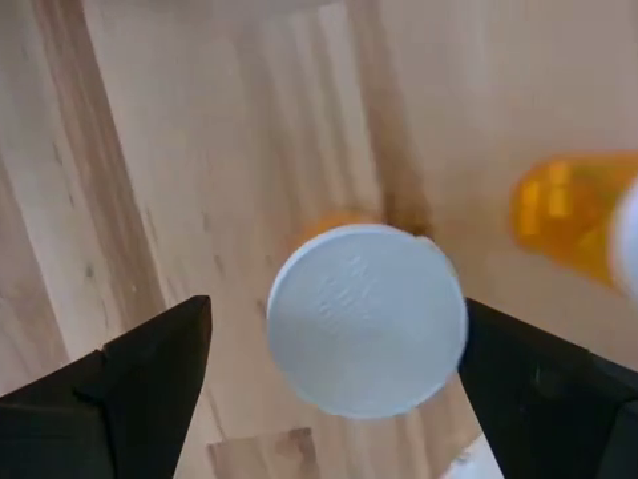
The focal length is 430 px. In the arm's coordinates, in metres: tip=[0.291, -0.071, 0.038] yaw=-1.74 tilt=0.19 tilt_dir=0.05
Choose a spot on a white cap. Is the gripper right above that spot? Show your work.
White cap: at (366, 306)
Spot straight below the gripper: (339, 317)
Error right in the image ≈ 0.004 m
Error up in the image ≈ 0.011 m
Image right, in the arm's axes = (cos(yaw), sin(yaw)) = (cos(-1.74), sin(-1.74)) = (-0.168, -0.986)
Image up, in the arm's axes = (-sin(yaw), cos(yaw)) = (0.986, -0.168)
Move = error right · image right + error up · image up = 0.004 · (-0.168, -0.986) + 0.011 · (0.986, -0.168) = (0.010, -0.006) m
Goal = tip + move = (0.291, -0.071) + (0.010, -0.006) = (0.301, -0.077) m
Distance to move = √(0.010² + (-0.006)²) = 0.012 m
Lined up (within 0.02 m)? 0.012 < 0.02, so yes
